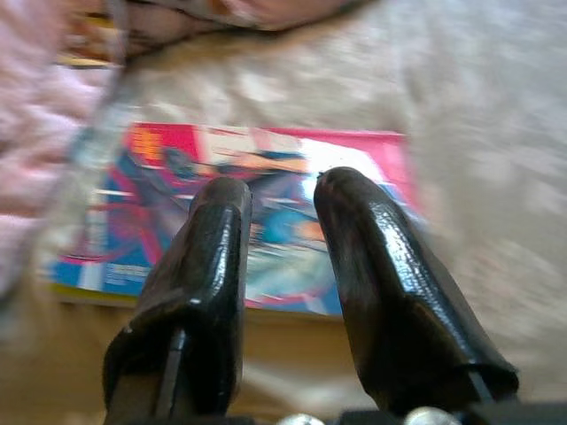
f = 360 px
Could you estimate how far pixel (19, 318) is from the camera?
about 19.2 centimetres

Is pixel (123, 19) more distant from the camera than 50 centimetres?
no

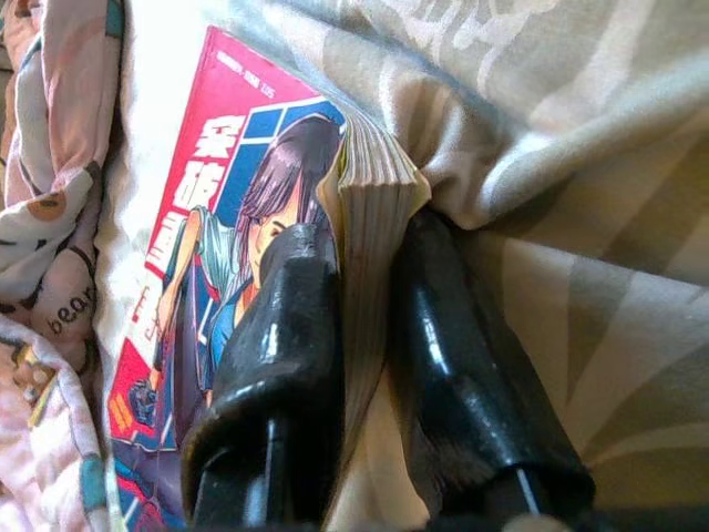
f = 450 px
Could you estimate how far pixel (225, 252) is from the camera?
about 14.0 centimetres

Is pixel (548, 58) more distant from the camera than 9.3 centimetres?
no

